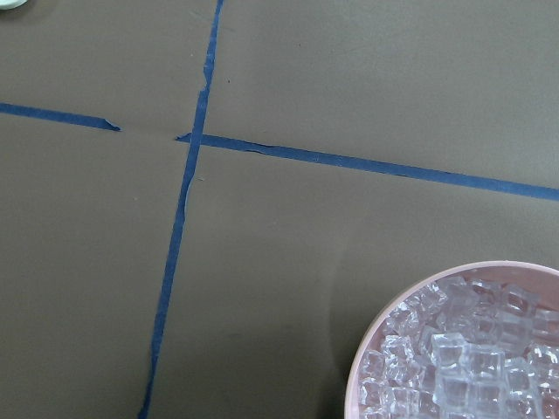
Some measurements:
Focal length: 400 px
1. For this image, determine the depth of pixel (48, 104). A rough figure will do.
Estimated at 0.39 meters.
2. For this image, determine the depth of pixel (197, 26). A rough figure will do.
Estimated at 0.38 meters.
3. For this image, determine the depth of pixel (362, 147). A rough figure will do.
Estimated at 0.37 meters.
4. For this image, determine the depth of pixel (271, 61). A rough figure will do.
Estimated at 0.38 meters.
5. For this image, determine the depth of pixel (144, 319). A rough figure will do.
Estimated at 0.37 meters.
